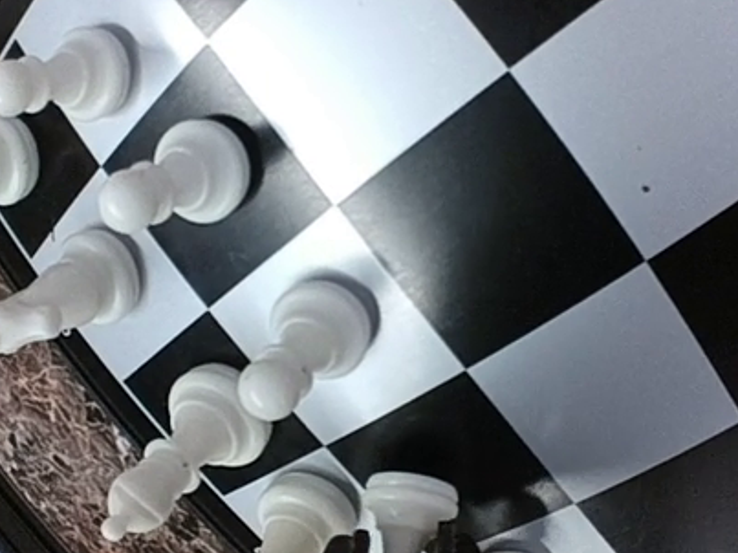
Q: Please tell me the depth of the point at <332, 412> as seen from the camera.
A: about 4.2 inches
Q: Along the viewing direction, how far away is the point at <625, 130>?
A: about 2.9 inches
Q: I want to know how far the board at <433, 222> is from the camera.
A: about 3.4 inches
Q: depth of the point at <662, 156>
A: about 2.9 inches
